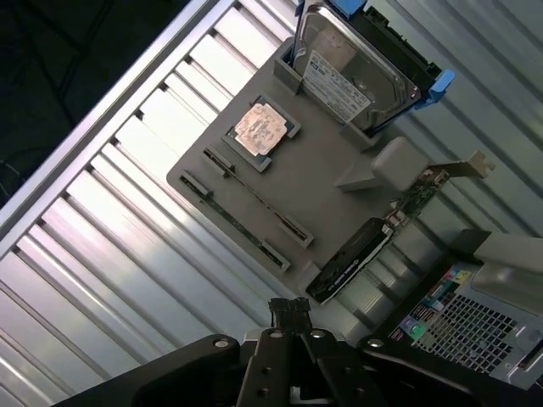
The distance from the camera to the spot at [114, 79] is 1143 millimetres.
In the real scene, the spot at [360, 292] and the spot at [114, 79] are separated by 1137 millimetres, point to point.
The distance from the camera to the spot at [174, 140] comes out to 360 millimetres.
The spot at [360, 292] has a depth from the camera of 368 millimetres.
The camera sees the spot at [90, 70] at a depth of 1141 millimetres.
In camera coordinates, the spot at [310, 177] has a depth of 355 millimetres.
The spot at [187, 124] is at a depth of 360 millimetres.
